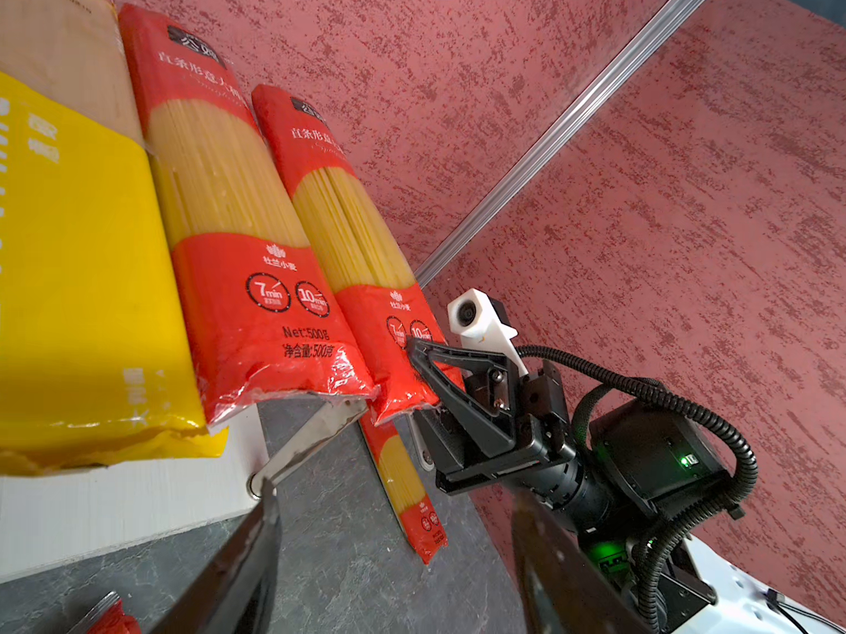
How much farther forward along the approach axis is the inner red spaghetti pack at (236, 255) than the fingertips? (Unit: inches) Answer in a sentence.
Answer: Counting only the direction the gripper points, the inner red spaghetti pack at (236, 255) is ahead of the jaw tips by 3.5 in.
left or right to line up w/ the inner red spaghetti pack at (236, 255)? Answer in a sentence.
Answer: Aligning the TCP with the inner red spaghetti pack at (236, 255) requires a shift to the left.
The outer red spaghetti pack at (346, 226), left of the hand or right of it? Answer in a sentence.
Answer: Horizontally, the outer red spaghetti pack at (346, 226) is offset from the gripper to the left.
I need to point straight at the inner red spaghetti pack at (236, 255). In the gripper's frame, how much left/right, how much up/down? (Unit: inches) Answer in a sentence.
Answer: To line the gripper up with the inner red spaghetti pack at (236, 255) in its own frame, it should move 2.6 in to the left and 1.2 in up.
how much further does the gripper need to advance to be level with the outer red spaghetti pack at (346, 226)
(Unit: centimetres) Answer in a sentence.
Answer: Measured along the approach axis, the fingertips are short of the outer red spaghetti pack at (346, 226) by 16.8 cm.
